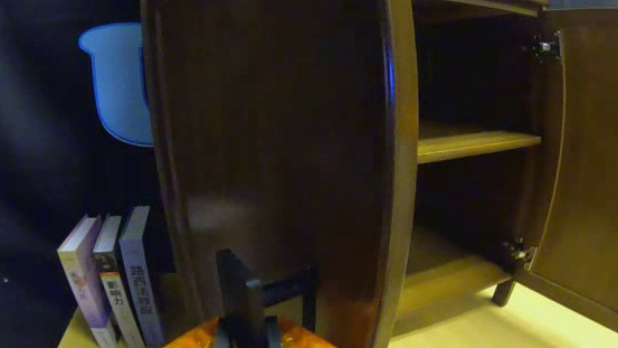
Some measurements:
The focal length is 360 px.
farther object (the surface at (438,66) | the shelf located at (472,140)) - the surface at (438,66)
the surface at (63,107) minus the surface at (97,317) depth - 11 cm
the surface at (443,270) camera distance - 65 cm
the surface at (51,55) distance to camera - 55 cm
the surface at (498,112) distance from viewpoint - 58 cm
